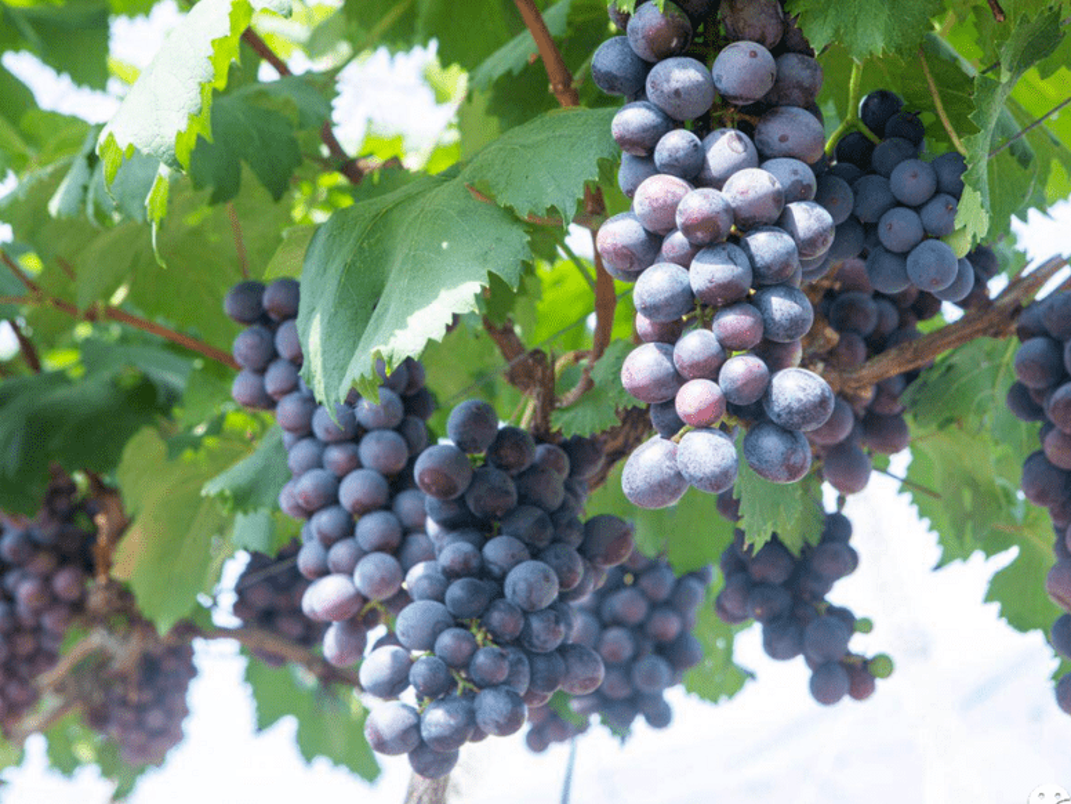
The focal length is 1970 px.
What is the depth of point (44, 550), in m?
1.099
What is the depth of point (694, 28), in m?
0.656
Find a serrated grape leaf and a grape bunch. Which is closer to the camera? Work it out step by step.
Serrated grape leaf: pixel (980, 473), depth ≈ 87.2 cm
Grape bunch: pixel (721, 224), depth ≈ 60.6 cm
Comparison: 60.6 < 87.2
Answer: grape bunch
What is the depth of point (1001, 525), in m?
0.871
